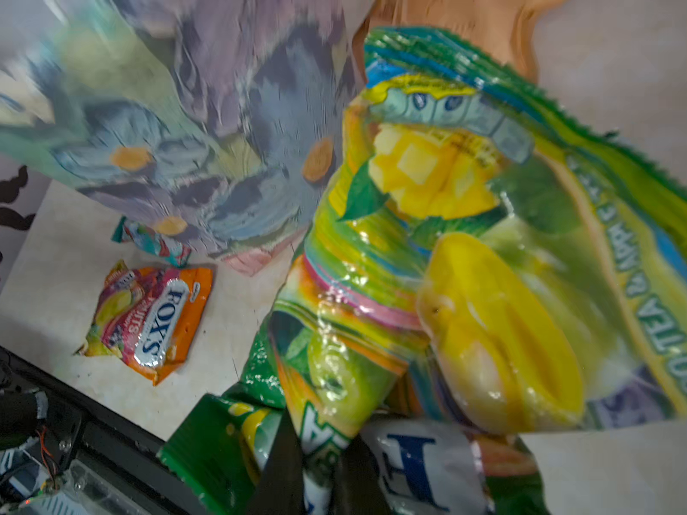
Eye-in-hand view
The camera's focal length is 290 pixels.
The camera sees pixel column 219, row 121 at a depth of one hundred forty-nine millimetres.
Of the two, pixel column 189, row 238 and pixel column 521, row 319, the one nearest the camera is pixel column 521, row 319.
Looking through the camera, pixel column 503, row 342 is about sixty-six millimetres away.
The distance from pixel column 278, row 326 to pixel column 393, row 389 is thirty-four millimetres.
